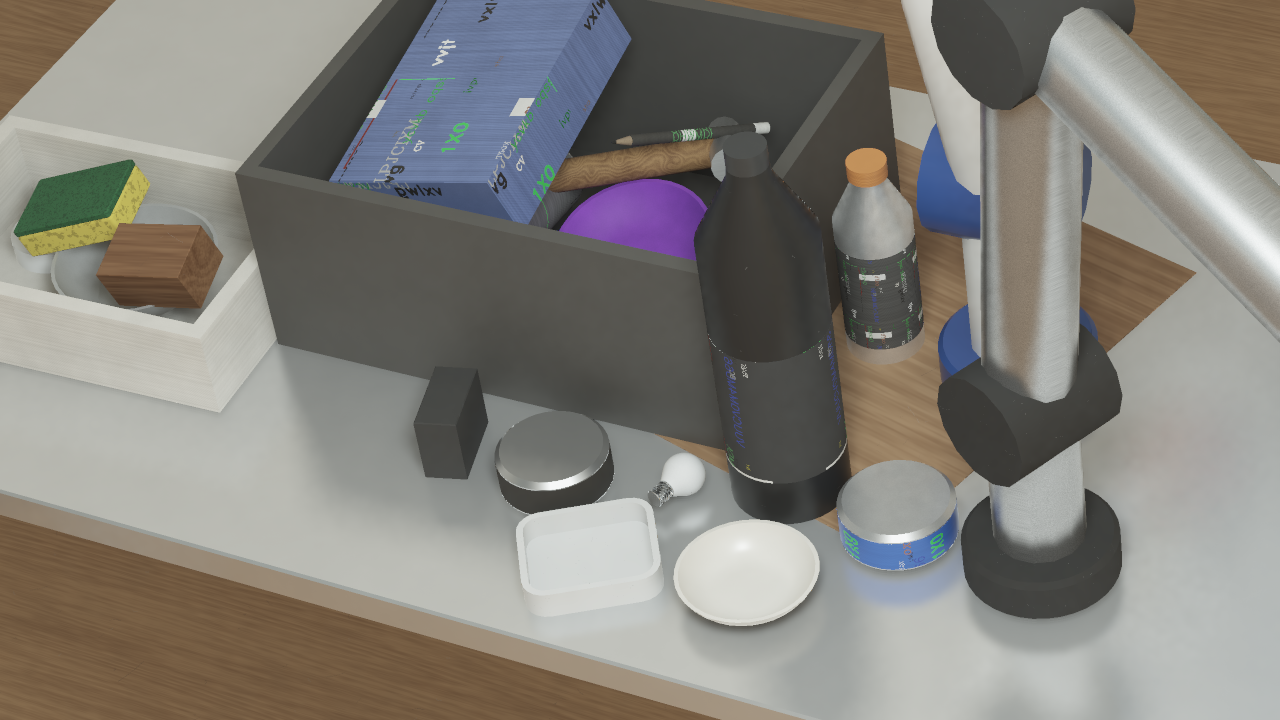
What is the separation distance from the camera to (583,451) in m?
2.711

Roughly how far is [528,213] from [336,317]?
18.9cm

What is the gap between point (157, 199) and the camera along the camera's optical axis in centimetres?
301.5

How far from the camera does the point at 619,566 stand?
2662 mm

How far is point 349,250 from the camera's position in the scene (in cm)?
278.9

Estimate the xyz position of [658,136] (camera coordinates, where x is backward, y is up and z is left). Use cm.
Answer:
(-281.0, 16.8, -1.4)

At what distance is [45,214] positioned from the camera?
295.3 cm

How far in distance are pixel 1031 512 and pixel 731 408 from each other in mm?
231

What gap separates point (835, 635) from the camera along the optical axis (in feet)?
8.486

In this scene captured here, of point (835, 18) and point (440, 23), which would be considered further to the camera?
point (835, 18)

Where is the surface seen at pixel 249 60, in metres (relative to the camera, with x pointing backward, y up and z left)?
(-3.195, 0.257, 0.335)

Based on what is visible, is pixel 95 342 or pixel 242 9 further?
pixel 242 9

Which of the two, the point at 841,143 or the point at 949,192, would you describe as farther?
the point at 841,143

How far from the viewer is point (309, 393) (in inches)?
112.35

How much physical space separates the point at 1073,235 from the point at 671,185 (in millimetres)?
538

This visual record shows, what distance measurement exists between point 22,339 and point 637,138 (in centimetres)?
51.0

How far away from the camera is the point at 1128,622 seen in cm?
256.0
